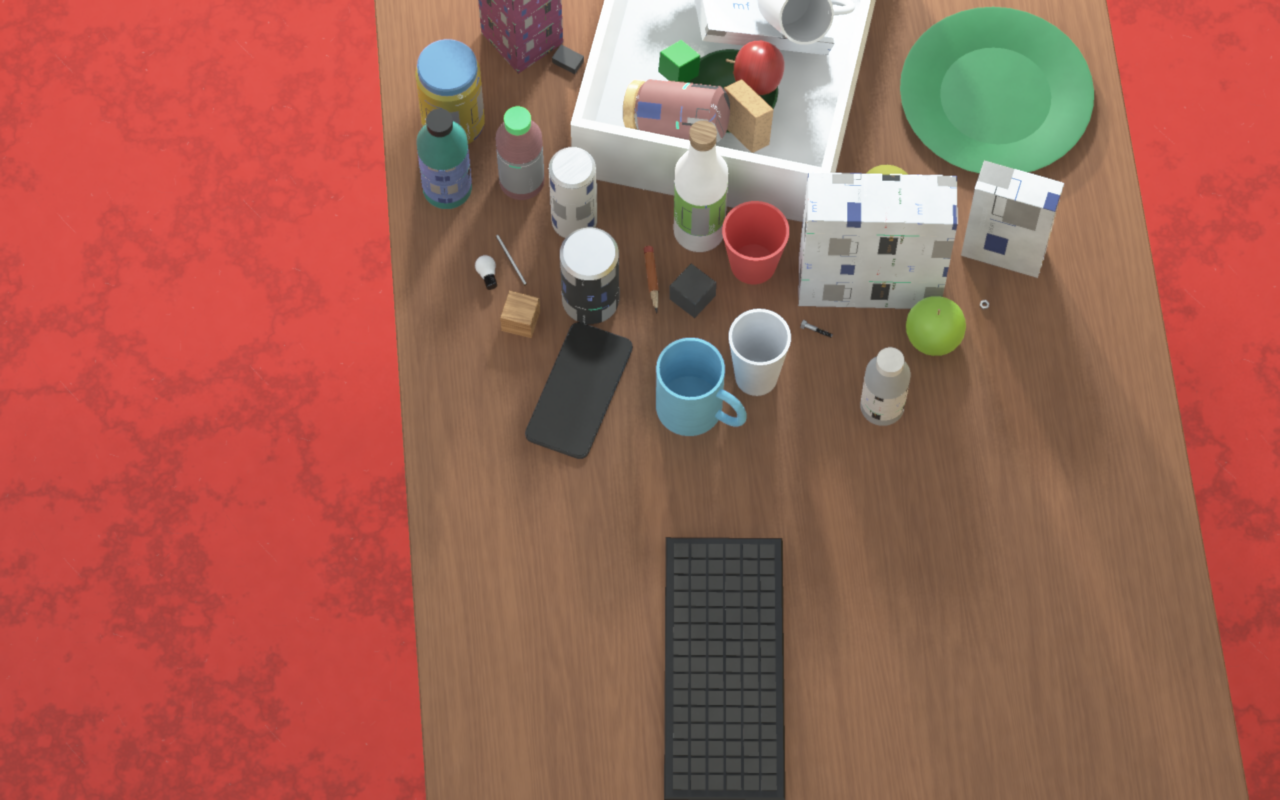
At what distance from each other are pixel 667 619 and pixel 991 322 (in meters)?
0.525

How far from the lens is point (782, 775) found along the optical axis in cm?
329.5

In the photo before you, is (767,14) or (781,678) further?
(767,14)

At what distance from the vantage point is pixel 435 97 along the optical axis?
3.517 m

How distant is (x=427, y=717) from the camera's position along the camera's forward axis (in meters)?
3.336

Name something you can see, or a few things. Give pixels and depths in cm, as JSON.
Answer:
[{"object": "plate", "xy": [997, 90], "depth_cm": 365.1}, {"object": "keyboard", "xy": [724, 669], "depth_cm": 334.4}]

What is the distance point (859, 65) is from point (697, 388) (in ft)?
1.503

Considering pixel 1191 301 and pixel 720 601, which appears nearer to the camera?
pixel 720 601

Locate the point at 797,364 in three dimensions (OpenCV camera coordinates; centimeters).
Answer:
(18.0, -4.1, 350.9)

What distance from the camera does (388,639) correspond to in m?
4.338

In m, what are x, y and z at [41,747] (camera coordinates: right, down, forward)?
(-0.833, 0.483, 4.272)

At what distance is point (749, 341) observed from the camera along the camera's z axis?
3.471m

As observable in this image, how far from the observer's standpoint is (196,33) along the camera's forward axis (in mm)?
4743

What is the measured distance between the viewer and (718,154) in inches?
135.15

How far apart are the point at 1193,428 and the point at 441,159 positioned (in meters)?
1.461

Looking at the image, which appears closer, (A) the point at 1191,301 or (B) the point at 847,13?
(B) the point at 847,13

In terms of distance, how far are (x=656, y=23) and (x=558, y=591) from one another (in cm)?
73.5

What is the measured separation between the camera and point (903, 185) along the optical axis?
3.362 m
